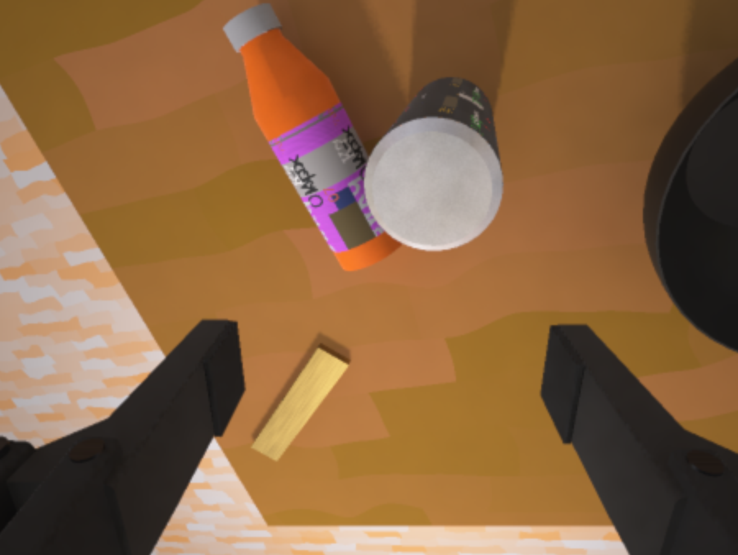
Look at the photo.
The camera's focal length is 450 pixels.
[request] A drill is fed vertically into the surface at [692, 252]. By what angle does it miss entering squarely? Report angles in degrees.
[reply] Approx. 50°
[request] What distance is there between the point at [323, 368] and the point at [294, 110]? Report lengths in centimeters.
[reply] Approx. 23.0 cm
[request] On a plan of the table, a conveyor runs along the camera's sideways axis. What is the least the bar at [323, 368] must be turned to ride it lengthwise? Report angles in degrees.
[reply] Approx. 61°
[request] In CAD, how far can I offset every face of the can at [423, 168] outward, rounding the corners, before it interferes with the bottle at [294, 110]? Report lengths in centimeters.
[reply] Approx. 2.5 cm
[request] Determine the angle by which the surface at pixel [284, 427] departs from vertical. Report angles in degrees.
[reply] Approx. 90°
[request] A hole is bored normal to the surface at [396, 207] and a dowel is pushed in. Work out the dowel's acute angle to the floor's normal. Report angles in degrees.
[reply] Approx. 0°
